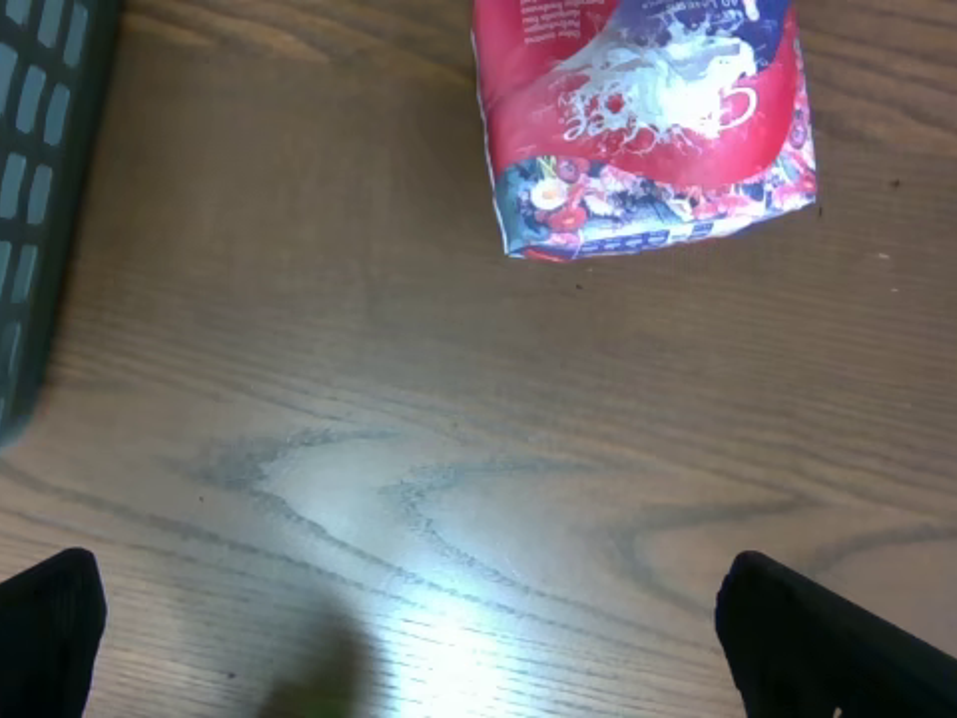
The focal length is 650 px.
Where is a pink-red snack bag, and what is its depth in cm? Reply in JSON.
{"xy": [646, 96], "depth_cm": 26.2}
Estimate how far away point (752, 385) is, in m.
0.327
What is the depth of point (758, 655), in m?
0.086
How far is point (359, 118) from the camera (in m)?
0.331
